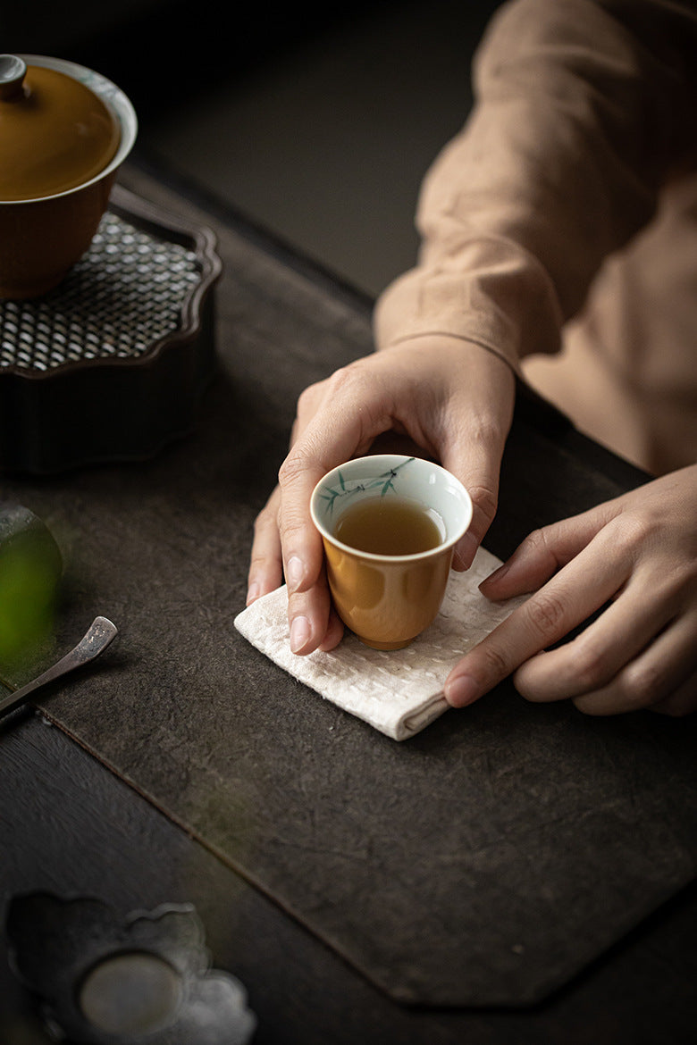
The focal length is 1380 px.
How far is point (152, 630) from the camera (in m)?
0.572
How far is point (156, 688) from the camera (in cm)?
55.1
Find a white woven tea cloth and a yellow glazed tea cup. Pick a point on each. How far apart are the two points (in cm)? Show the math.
White woven tea cloth: pixel (393, 671), depth ≈ 54.8 cm
Yellow glazed tea cup: pixel (382, 575), depth ≈ 51.5 cm
Gap in the image plane ≈ 4.0 cm
Depth gap = 54.8 − 51.5 = 3.3 cm
Straight-line distance = √(gap in the image plane² + depth gap²) = √(4.0² + 3.3²) = 5.2 cm
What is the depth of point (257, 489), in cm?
63.9
